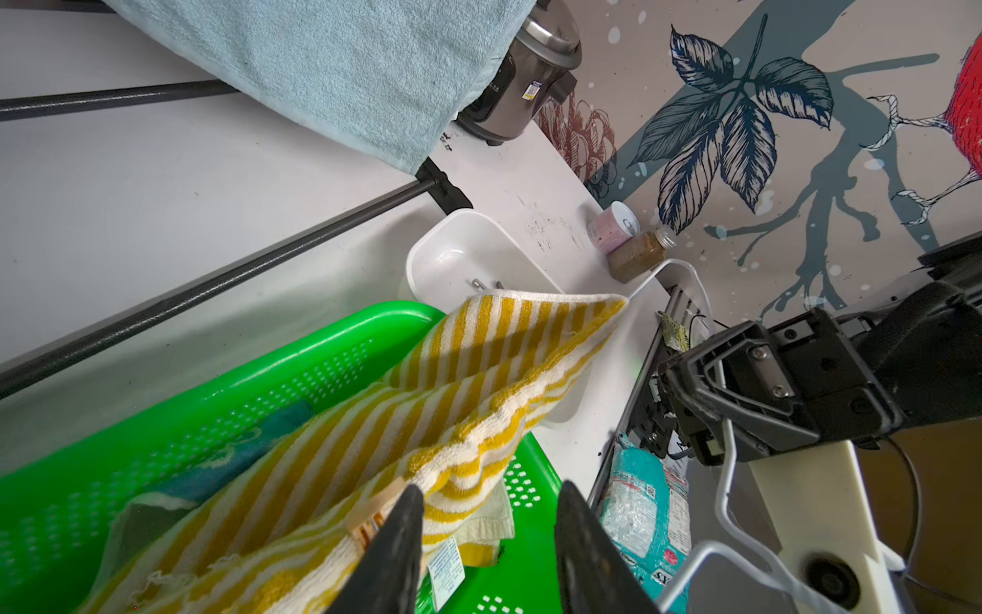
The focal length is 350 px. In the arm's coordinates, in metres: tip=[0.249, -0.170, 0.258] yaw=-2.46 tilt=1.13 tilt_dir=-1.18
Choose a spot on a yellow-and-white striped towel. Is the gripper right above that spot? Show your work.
Yellow-and-white striped towel: pixel (397, 427)
Spot straight below the gripper: (329, 526)
Error right in the image: about 0.009 m
Error up in the image: about 0.046 m
Image right, in the arm's axes = (cos(yaw), sin(yaw)) = (cos(-2.46), sin(-2.46)) = (-0.777, -0.630)
Image up, in the arm's axes = (-sin(yaw), cos(yaw)) = (0.630, -0.777)
Move = error right * image right + error up * image up = 0.009 * (-0.777, -0.630) + 0.046 * (0.630, -0.777) = (0.022, -0.041) m
Target = tip + move = (0.249, -0.170) + (0.022, -0.041) = (0.271, -0.211) m
Distance to move = sqrt(0.022^2 + (-0.041)^2) = 0.047 m
Lined up (within 0.02 m)? 0.047 >= 0.02, so no
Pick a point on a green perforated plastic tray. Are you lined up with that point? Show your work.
Green perforated plastic tray: pixel (172, 433)
Spot straight below the gripper: (329, 526)
Error right in the image: about -0.101 m
Error up in the image: about 0.036 m
Image right, in the arm's axes = (cos(yaw), sin(yaw)) = (cos(-2.46), sin(-2.46)) = (-0.777, -0.630)
Image up, in the arm's axes = (-sin(yaw), cos(yaw)) = (0.630, -0.777)
Move = error right * image right + error up * image up = -0.101 * (-0.777, -0.630) + 0.036 * (0.630, -0.777) = (0.101, 0.036) m
Target = tip + move = (0.249, -0.170) + (0.101, 0.036) = (0.350, -0.134) m
Distance to move = sqrt(0.101^2 + 0.036^2) = 0.107 m
Lined up (within 0.02 m)? 0.107 >= 0.02, so no
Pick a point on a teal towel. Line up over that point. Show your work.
Teal towel: pixel (370, 69)
Spot straight below the gripper: (329, 526)
Error right in the image: about -0.067 m, ignoring height (the point only appears right of the landing spot because of the viewpoint)
Error up in the image: about 0.326 m
Image right, in the arm's axes = (cos(yaw), sin(yaw)) = (cos(-2.46), sin(-2.46)) = (-0.777, -0.630)
Image up, in the arm's axes = (-sin(yaw), cos(yaw)) = (0.630, -0.777)
Move = error right * image right + error up * image up = -0.067 * (-0.777, -0.630) + 0.326 * (0.630, -0.777) = (0.257, -0.211) m
Target = tip + move = (0.249, -0.170) + (0.257, -0.211) = (0.506, -0.381) m
Distance to move = sqrt(0.257^2 + (-0.211)^2) = 0.333 m
Lined up to begin with (within 0.02 m)? 0.333 >= 0.02, so no
